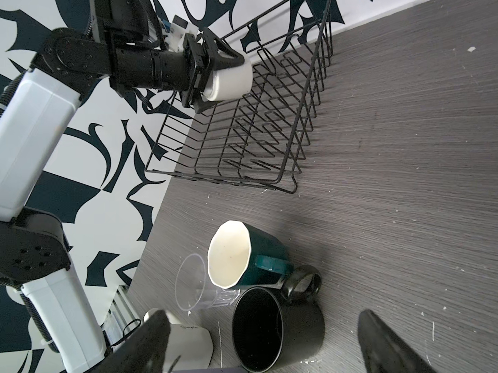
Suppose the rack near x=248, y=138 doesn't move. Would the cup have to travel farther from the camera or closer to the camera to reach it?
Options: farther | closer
farther

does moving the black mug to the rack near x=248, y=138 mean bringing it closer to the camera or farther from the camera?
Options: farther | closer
farther

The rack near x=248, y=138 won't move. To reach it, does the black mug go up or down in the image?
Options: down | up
up

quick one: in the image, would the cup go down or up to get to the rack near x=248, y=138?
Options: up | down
up

